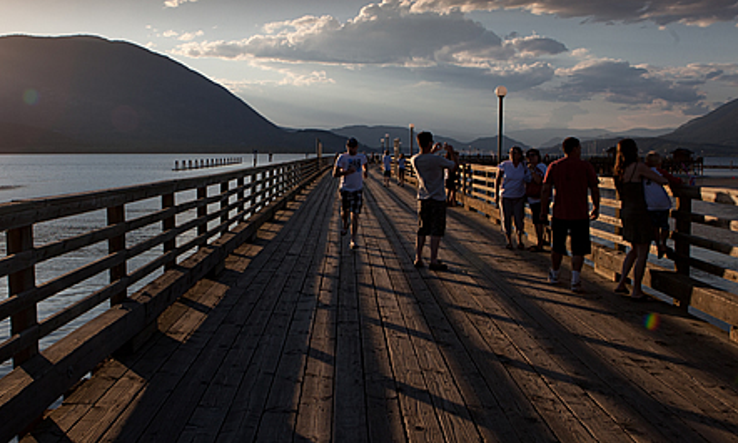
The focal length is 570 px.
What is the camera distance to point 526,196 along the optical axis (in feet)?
33.6

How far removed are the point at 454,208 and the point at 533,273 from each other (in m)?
9.51

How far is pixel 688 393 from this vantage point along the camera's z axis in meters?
3.99

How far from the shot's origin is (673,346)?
5.01 m

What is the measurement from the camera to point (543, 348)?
4.86 metres

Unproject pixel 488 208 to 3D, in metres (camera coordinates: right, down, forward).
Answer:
(3.07, -0.36, 15.01)

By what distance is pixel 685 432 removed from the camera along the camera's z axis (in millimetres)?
3408

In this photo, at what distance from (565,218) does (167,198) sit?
447 centimetres

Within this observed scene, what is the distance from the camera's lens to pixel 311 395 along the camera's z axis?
3.74 metres

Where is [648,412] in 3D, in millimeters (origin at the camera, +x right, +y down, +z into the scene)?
(1699, 1161, 3663)

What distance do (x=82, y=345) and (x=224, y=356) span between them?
114cm

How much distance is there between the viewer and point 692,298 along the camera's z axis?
19.5ft

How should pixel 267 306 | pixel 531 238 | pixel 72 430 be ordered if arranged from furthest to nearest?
pixel 531 238 > pixel 267 306 > pixel 72 430

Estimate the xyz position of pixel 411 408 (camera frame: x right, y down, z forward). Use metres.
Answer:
(0.26, 1.16, 3.59)

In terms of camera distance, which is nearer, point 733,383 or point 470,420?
point 470,420

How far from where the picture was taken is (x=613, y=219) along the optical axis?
7.84 meters

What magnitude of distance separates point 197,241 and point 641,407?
17.3ft

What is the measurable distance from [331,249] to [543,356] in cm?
555

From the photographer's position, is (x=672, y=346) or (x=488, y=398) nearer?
(x=488, y=398)

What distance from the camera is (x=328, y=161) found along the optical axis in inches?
2370

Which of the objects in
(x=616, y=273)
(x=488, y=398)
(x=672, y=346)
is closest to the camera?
(x=488, y=398)

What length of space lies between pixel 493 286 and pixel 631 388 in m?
3.18

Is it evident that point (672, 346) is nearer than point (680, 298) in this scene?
Yes
